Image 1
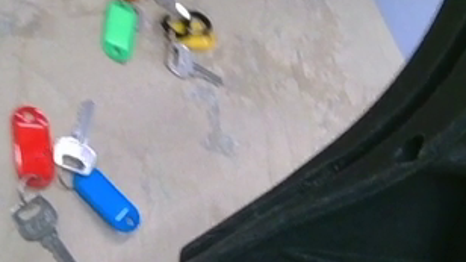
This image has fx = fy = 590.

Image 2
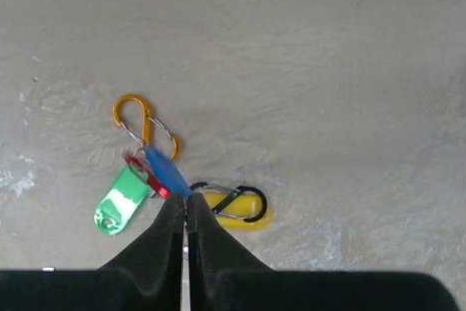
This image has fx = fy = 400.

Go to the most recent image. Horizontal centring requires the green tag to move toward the right.
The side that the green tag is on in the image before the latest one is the left.
